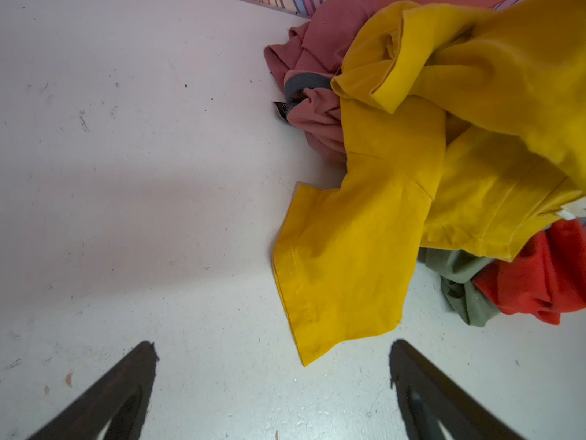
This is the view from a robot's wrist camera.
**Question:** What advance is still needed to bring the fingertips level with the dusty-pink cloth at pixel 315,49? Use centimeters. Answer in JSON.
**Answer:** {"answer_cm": 30.6}

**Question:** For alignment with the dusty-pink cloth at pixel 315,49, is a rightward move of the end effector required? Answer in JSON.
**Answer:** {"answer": true}

